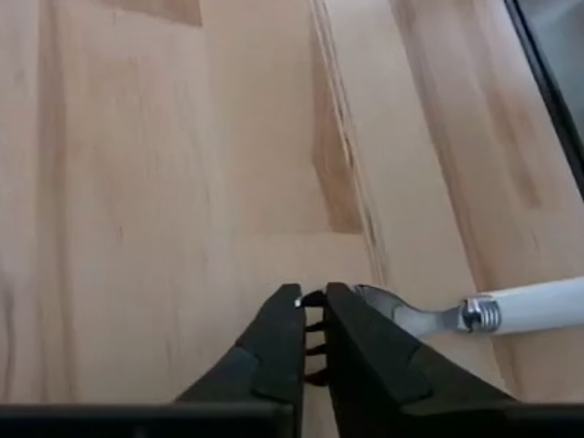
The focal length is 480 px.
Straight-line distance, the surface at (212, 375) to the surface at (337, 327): 29 millimeters.
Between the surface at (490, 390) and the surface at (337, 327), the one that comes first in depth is the surface at (490, 390).
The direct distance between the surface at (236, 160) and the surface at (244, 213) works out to 16 millimeters.
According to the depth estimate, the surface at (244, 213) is 128 millimeters from the camera.
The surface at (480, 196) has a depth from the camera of 180 millimeters.
